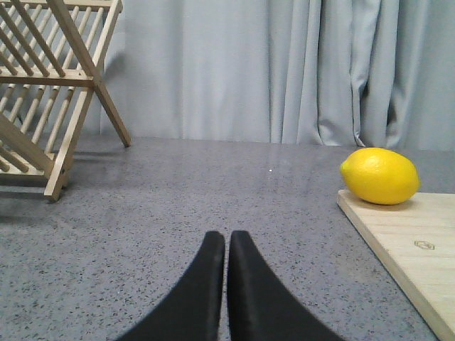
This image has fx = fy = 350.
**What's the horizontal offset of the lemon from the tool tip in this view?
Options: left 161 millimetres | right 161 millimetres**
right 161 millimetres

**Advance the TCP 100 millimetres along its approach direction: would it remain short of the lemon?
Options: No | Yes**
Yes

